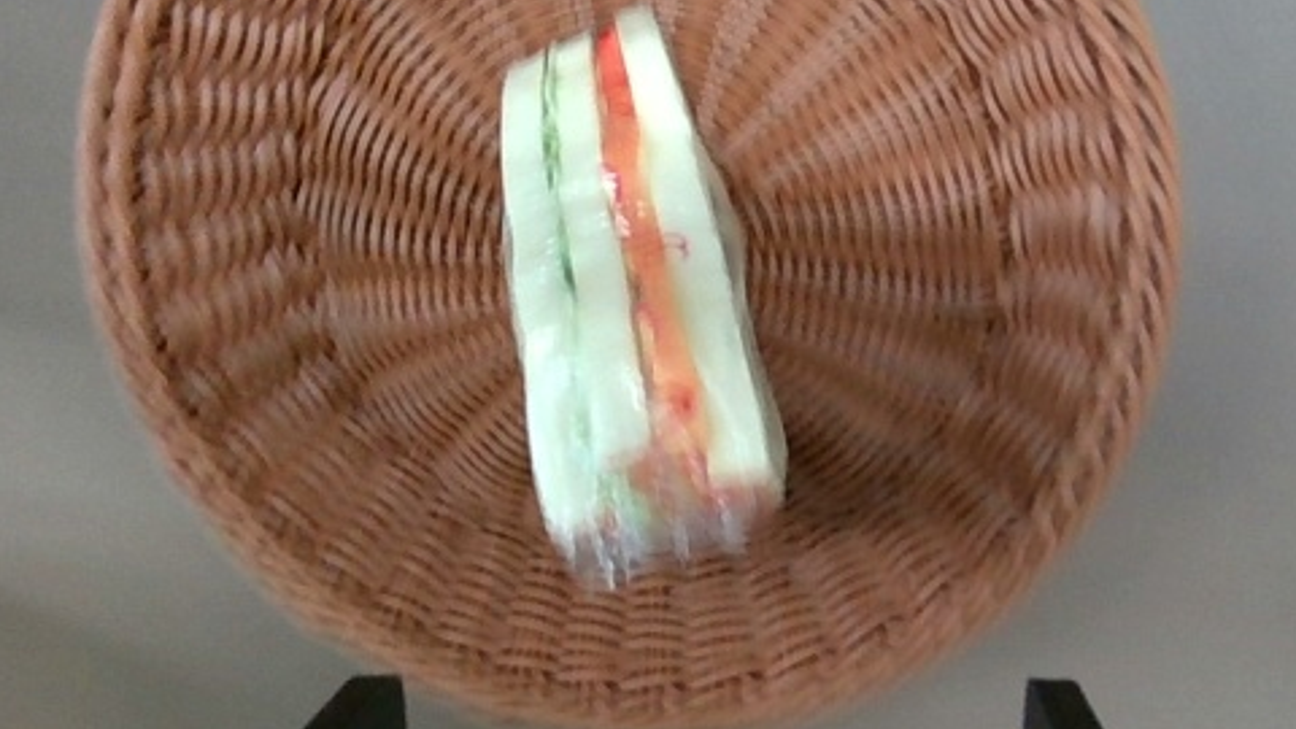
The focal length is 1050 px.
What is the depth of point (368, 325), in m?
0.329
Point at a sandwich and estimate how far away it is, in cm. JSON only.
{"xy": [630, 309], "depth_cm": 23.6}
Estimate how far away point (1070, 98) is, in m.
0.280
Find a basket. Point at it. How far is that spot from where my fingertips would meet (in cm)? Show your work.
Where the fingertips would meet: pixel (723, 695), depth ≈ 16.3 cm
Basket: pixel (230, 241), depth ≈ 30.6 cm
Forward = object depth − fingertip depth = 30.6 − 16.3 = 14.3 cm
Right of the fingertips ≈ -15.5 cm
Down from the fingertips ≈ -8.7 cm
Straight-line distance = √(forward² + right² + down²) = √(14.3² + (-15.5)² + (-8.7)²) = 22.8 cm
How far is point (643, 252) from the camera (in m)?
0.245
